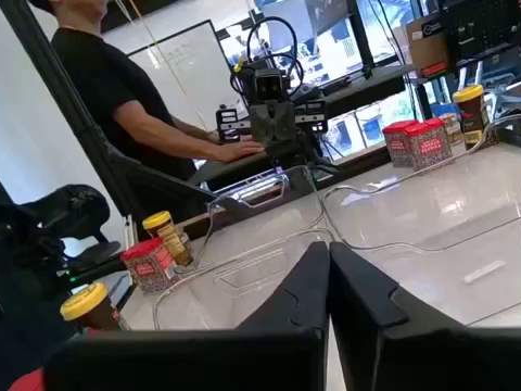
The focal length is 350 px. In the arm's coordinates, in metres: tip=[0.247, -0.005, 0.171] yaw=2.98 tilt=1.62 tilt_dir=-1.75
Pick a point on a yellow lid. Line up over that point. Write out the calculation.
Yellow lid: at (87, 299)
Going straight down, the gripper lands: below the picture
Error right in the picture ≈ -0.290 m
Error up in the picture ≈ 0.231 m
Picture right, in the arm's axes = (cos(yaw), sin(yaw)) = (cos(2.98), sin(2.98)) = (-0.987, 0.161)
Picture up, in the arm's axes = (-sin(yaw), cos(yaw)) = (-0.161, -0.987)
Move = error right · picture right + error up · picture up = -0.290 · (-0.987, 0.161) + 0.231 · (-0.161, -0.987) = (0.249, -0.275) m
Goal = tip + move = (0.247, -0.005) + (0.249, -0.275) = (0.496, -0.280) m
Length of the move = √(0.249² + (-0.275)²) = 0.371 m
Already lined up (within 0.02 m)? 0.371 ≥ 0.02, so no
